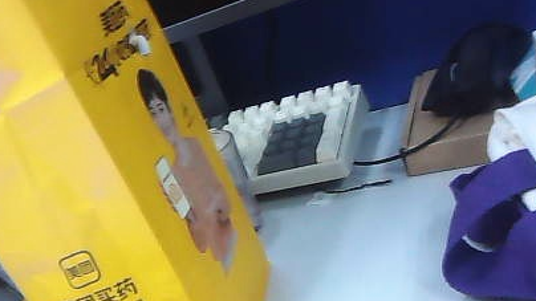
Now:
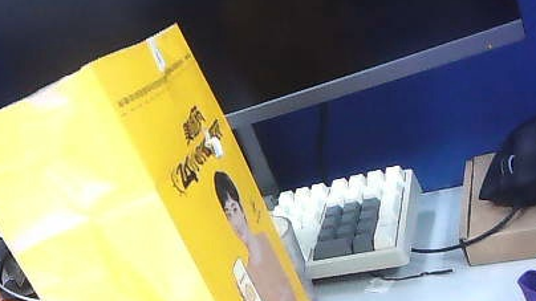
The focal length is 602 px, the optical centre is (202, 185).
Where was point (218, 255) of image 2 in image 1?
[138, 151]
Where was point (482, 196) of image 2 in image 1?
[425, 107]
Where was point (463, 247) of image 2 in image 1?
[403, 157]
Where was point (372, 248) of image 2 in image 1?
[314, 161]
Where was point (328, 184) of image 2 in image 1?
[277, 102]
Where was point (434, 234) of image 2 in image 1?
[379, 148]
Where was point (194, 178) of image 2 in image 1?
[113, 72]
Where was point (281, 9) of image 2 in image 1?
out of view
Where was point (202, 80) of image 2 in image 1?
out of view
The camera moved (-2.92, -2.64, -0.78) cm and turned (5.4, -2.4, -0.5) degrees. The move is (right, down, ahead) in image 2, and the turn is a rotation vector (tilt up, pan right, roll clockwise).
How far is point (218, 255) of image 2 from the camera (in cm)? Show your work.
Match in image 1: (138, 151)
Lens distortion: small
With the camera's turn undone = (138, 151) rotated by (-5.4, 2.4, 0.5) degrees = (164, 207)
Shift in x = 164 − 218 = -54 px
Pixels from centre = 164 − 202 = -38 px
Depth = (focal length × move right − pixels from centre × move ahead) / shift = (602 × (-2.92) − (-38) × (-0.78)) / (-54) = (-1757.84 − 29.64) / (-54) = -1787.48 / (-54) = 33.1 cm
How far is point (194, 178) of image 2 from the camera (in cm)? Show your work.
Match in image 1: (113, 72)
Lens distortion: small
With the camera's turn undone = (113, 72) rotated by (-5.4, 2.4, 0.5) degrees = (140, 130)
Shift in x = 140 − 194 = -54 px
Pixels from centre = 140 − 202 = -62 px
Depth = (focal length × move right − pixels from centre × move ahead) / shift = (602 × (-2.92) − (-62) × (-0.78)) / (-54) = (-1757.84 − 48.36) / (-54) = -1806.2 / (-54) = 33.4 cm
